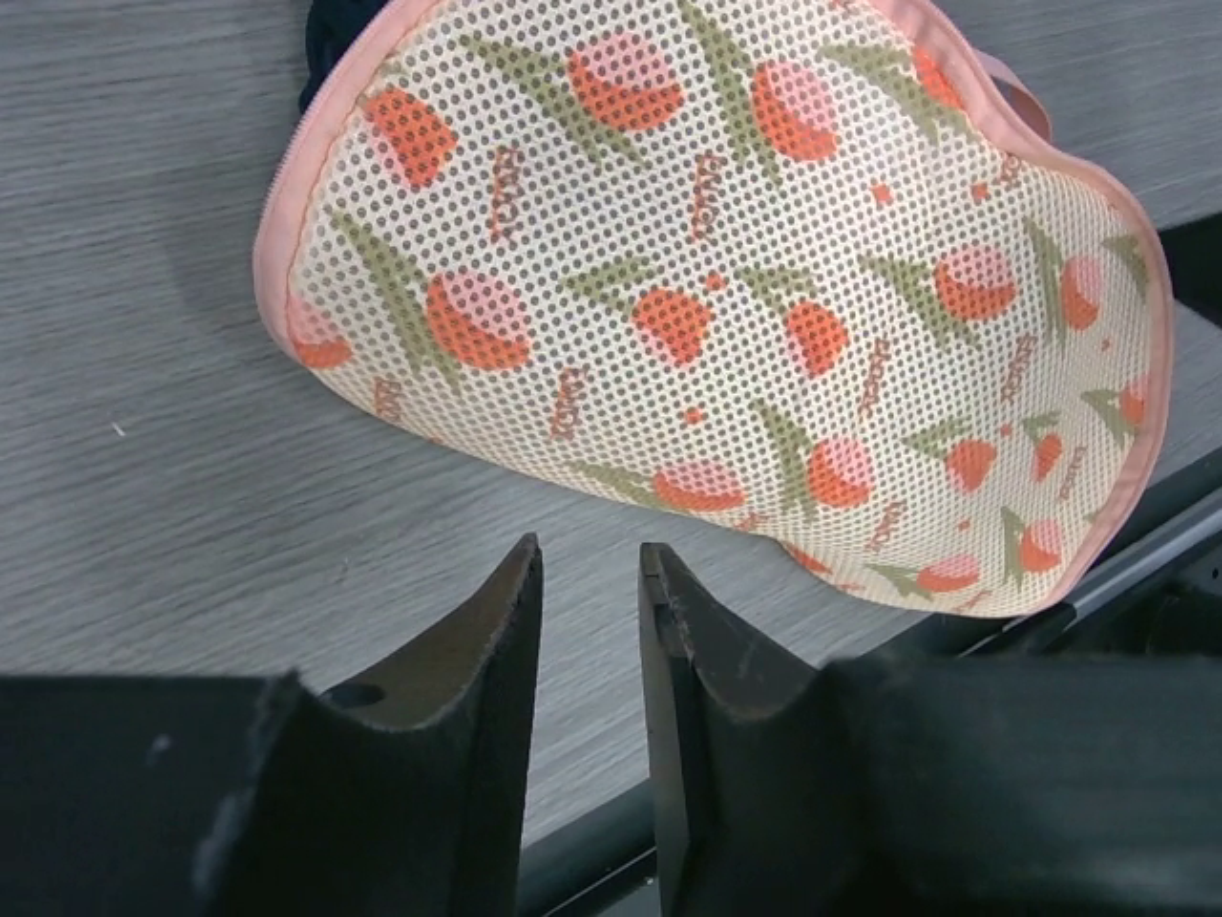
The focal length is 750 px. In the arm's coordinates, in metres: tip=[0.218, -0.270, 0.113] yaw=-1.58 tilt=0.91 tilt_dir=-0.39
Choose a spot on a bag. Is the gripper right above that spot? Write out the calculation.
Bag: pixel (739, 266)
Spot straight below the gripper: (464, 505)
Offset right in the image ≈ 0.058 m
Offset up in the image ≈ 0.068 m
Image right, in the arm's axes = (cos(yaw), sin(yaw)) = (cos(-1.58), sin(-1.58)) = (-0.009, -1.000)
Image up, in the arm's axes = (-sin(yaw), cos(yaw)) = (1.000, -0.009)
Move = offset right × image right + offset up × image up = 0.058 × (-0.009, -1.000) + 0.068 × (1.000, -0.009) = (0.067, -0.059) m
Goal = tip + move = (0.218, -0.270) + (0.067, -0.059) = (0.285, -0.329) m
Distance to move = √(0.067² + (-0.059)²) = 0.089 m
Lined up (within 0.02 m)? 0.089 ≥ 0.02, so no
